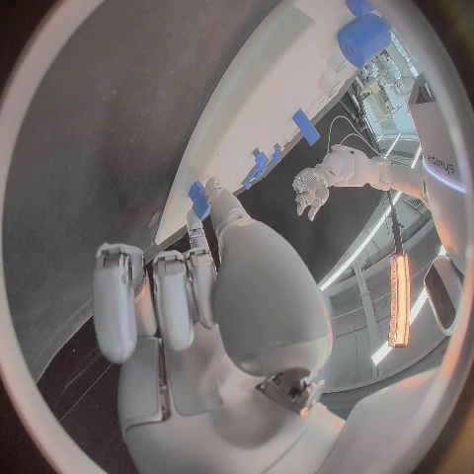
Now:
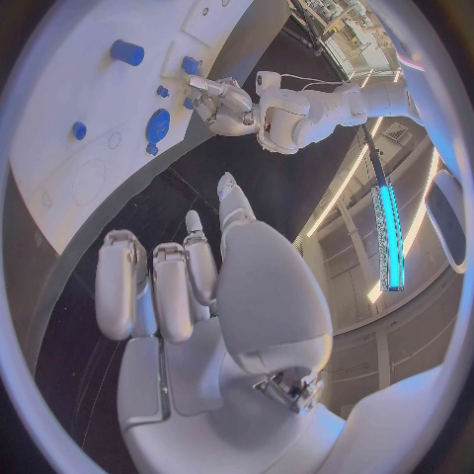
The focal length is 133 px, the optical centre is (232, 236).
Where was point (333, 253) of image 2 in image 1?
[342, 312]
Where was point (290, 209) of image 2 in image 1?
[312, 262]
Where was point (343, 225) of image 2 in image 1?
[355, 286]
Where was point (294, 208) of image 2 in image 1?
[316, 262]
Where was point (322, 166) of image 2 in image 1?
[346, 227]
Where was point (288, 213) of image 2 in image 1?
[309, 265]
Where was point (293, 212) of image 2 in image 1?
[314, 265]
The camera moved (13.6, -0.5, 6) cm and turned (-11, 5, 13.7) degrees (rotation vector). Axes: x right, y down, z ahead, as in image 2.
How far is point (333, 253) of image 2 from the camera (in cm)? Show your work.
Match in image 1: (342, 312)
Lens distortion: too large to triangulate
Estimated depth ≈ 227.6 cm
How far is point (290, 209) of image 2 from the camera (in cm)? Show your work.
Match in image 1: (312, 262)
Lens distortion: too large to triangulate
Estimated depth ≈ 119.1 cm
